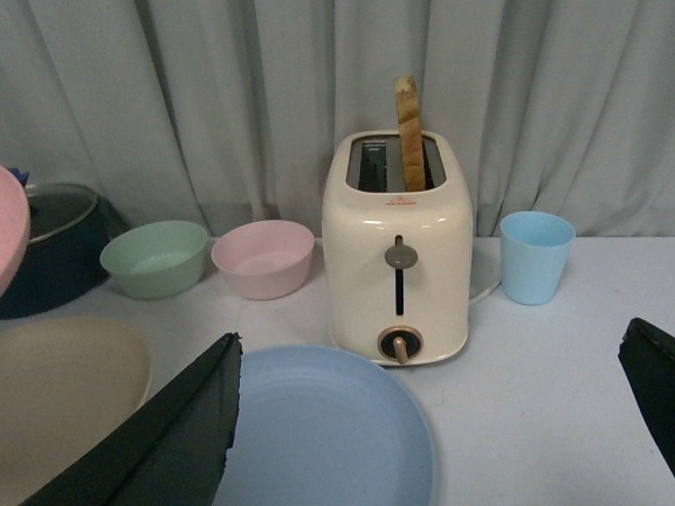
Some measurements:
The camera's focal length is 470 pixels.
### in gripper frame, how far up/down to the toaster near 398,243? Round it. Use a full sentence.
The gripper's vertical error to the toaster near 398,243, expressed in its own frame, is 12 cm down.

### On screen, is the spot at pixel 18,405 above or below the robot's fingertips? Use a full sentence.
The spot at pixel 18,405 appears below the robot's fingertips in the shot.

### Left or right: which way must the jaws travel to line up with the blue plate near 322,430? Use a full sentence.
Relative to the gripper, the blue plate near 322,430 is on the left.

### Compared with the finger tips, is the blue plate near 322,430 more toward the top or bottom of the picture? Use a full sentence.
The blue plate near 322,430 is closer to the bottom edge than the finger tips.

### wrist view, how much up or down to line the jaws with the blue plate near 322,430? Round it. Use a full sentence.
The TCP, moving up or down in the tool frame to center on the blue plate near 322,430, needs to go 26 cm down.

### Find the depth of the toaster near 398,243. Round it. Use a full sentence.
Measured from the camera, the toaster near 398,243 is 36 cm away.

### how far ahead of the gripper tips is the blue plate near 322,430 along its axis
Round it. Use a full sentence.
The approach depth from the fingertips to the blue plate near 322,430 is about 17 cm.

